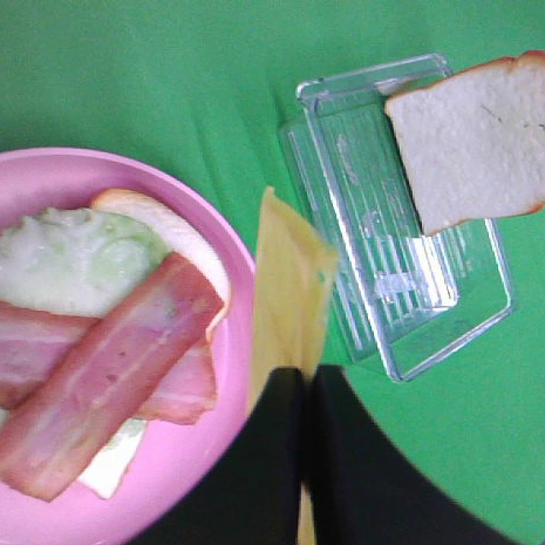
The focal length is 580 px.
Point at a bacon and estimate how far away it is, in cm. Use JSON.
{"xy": [48, 440], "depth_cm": 26.0}
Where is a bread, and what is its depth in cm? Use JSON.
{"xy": [496, 140], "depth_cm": 38.0}
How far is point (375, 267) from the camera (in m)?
0.42
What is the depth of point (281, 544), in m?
0.06
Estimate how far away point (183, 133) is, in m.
0.34
